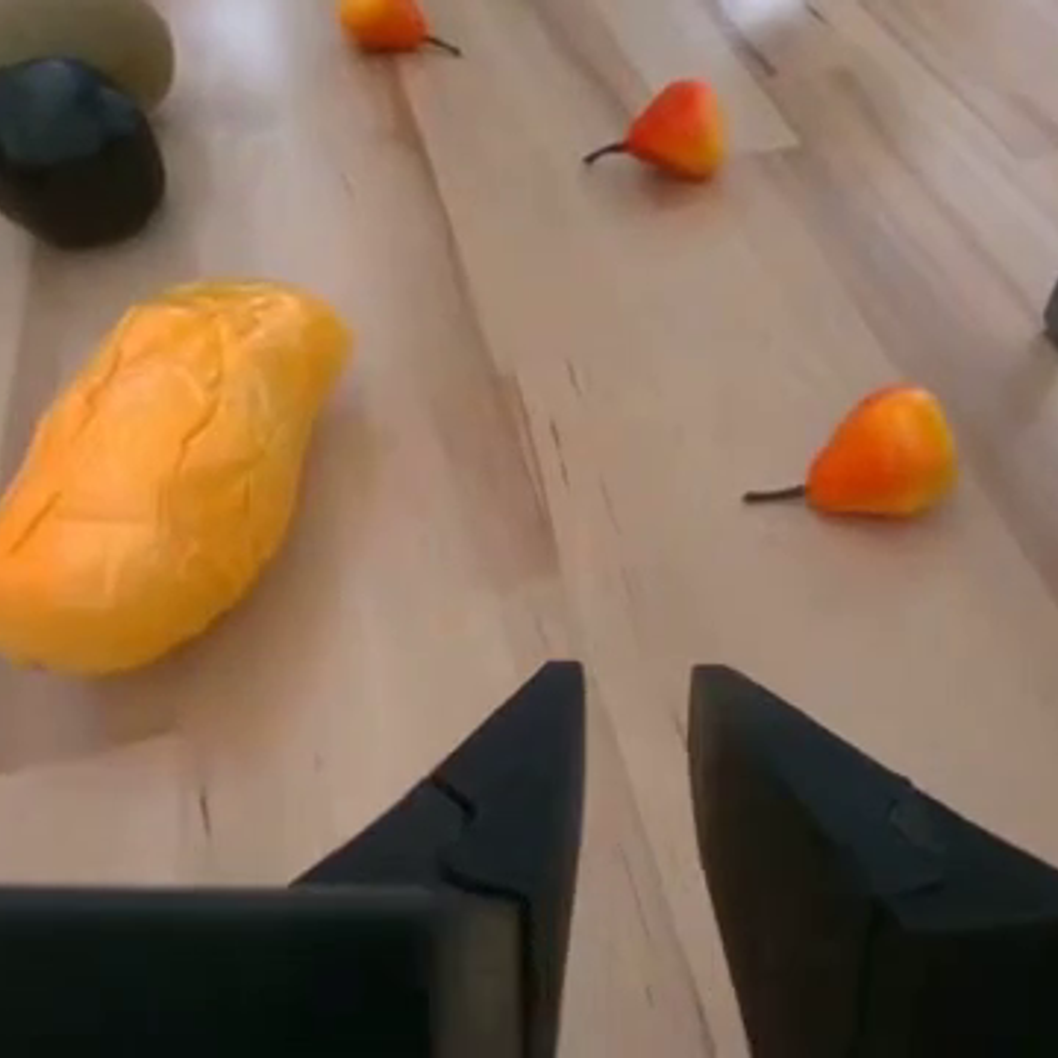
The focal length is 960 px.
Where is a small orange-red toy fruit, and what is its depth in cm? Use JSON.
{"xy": [677, 133], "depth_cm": 32.2}
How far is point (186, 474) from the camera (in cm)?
19.3
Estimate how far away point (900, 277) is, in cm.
30.2
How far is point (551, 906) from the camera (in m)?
0.076
